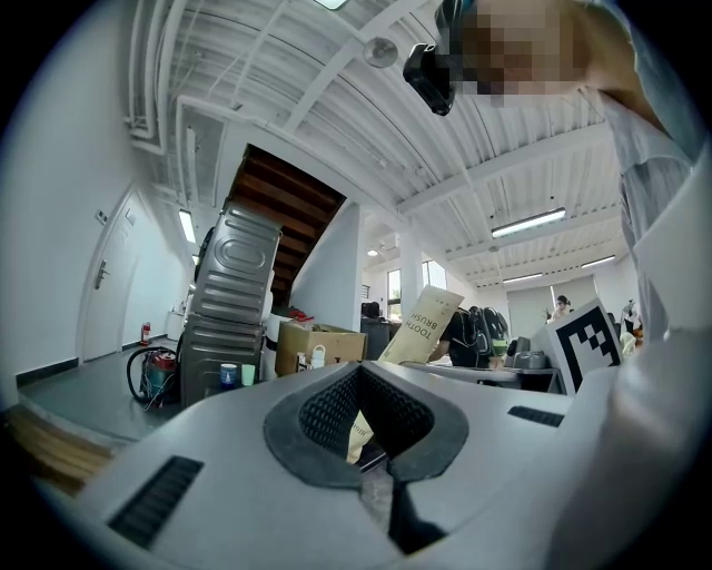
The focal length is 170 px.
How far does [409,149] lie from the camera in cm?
146.8

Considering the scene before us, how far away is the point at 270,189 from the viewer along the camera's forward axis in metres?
1.680

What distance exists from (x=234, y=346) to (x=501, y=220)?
3855 millimetres

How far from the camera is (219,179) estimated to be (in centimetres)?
144.8

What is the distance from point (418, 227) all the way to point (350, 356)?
2266mm

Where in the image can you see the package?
[422,327]

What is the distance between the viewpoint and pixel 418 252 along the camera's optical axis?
93.43 inches

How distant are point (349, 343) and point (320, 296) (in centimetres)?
101.1

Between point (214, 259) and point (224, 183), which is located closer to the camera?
point (214, 259)

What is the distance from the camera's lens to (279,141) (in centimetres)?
116.4

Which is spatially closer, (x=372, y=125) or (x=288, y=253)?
(x=372, y=125)

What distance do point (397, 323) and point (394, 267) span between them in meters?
2.314

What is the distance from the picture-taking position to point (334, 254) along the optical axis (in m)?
2.134

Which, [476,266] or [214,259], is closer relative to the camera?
[214,259]

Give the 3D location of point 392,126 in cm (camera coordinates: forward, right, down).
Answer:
(124.1, 31.8, -147.4)

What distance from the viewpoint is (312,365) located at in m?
0.936

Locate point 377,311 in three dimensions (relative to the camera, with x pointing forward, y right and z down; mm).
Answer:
(2065, 238, 374)

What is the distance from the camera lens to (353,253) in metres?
1.849
